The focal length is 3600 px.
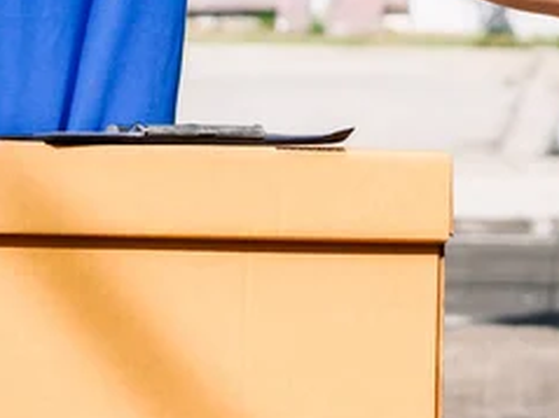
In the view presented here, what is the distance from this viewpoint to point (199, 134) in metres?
3.29

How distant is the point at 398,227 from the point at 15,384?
38 centimetres

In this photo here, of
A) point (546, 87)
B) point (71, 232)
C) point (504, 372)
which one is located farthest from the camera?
point (546, 87)

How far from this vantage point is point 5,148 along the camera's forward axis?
3186mm

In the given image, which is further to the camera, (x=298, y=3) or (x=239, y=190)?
(x=298, y=3)

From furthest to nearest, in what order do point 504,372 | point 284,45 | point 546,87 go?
point 284,45, point 546,87, point 504,372

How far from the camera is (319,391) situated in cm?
336

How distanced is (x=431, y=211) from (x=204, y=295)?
222 millimetres

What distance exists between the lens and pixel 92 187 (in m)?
3.24

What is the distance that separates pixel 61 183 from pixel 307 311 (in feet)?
0.89

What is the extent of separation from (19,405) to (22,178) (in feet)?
0.73

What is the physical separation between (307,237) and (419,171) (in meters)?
0.12

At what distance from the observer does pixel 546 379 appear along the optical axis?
38.4 feet

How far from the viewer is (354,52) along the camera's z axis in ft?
120

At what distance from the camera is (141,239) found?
3271 mm

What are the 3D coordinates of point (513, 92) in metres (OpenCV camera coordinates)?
(1.92, -0.96, 29.52)

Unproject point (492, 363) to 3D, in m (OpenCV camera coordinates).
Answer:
(0.72, 0.52, 12.17)

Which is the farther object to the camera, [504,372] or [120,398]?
[504,372]

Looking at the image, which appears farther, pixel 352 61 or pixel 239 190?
pixel 352 61

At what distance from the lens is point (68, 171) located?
3234 millimetres

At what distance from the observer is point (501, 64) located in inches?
1350

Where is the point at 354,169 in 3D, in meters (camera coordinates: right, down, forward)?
(0.07, -0.04, 3.27)

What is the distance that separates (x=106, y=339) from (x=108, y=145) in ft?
0.59
